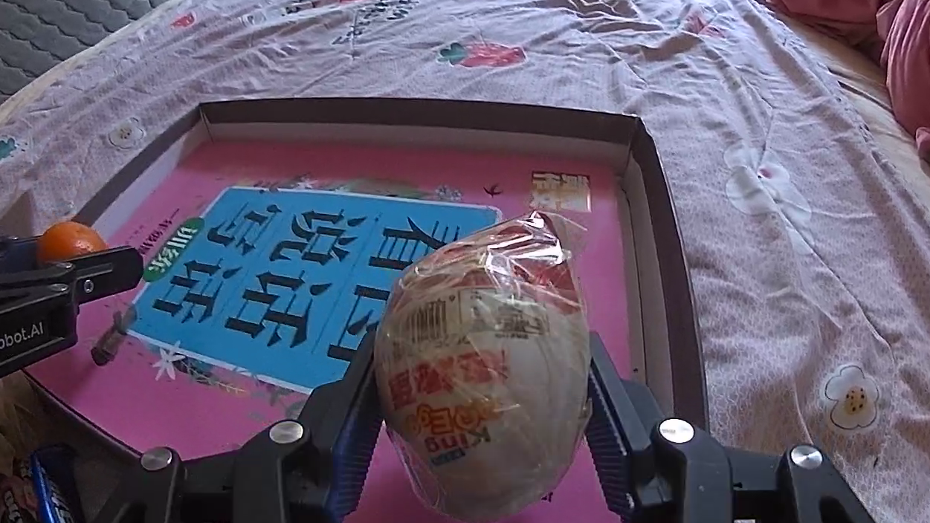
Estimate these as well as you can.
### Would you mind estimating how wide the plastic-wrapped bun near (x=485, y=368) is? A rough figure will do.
around 44 mm

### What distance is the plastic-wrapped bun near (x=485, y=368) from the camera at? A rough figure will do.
around 81 mm

